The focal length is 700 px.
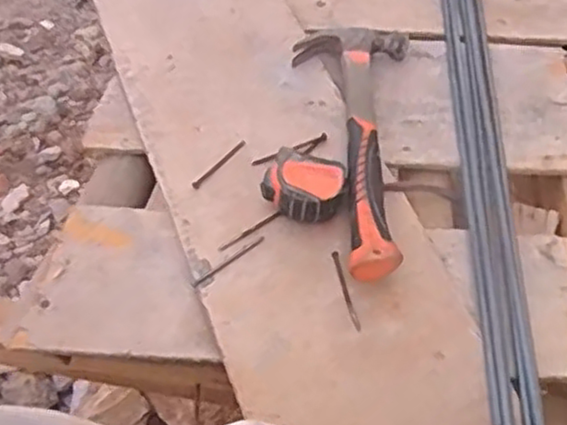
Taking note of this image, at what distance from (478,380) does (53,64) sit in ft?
6.619

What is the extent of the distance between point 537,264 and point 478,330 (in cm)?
10.2

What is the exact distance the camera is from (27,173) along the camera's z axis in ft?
6.557

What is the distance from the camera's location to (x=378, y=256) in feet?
1.836

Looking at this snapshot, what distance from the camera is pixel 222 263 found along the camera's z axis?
23.65 inches

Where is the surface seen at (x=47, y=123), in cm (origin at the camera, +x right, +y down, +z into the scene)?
(-70.2, -26.5, 214.4)

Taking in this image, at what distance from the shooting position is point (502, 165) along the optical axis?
686 mm

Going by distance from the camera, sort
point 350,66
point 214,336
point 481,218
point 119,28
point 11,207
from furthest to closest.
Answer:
point 11,207, point 119,28, point 350,66, point 481,218, point 214,336

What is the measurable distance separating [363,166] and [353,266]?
11.3cm

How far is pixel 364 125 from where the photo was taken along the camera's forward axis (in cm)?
67.1

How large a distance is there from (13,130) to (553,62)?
67.28 inches

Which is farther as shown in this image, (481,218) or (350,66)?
(350,66)

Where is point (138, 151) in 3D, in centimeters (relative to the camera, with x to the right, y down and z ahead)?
(-14.2, -6.0, 70.4)

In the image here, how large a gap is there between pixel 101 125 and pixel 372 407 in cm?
40.0

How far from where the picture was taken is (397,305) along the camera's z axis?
57.8 cm

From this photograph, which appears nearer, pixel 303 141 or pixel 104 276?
pixel 104 276

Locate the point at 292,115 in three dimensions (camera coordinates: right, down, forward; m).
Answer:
(0.010, -0.097, 0.717)

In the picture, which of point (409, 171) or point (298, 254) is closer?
point (298, 254)

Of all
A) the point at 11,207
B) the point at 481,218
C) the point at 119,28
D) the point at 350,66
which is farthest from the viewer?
the point at 11,207

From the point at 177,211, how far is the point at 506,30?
0.463m

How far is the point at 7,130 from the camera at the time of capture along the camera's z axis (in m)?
2.103

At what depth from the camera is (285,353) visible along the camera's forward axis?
0.549 meters

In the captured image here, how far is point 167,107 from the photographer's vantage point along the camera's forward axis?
73.6 centimetres
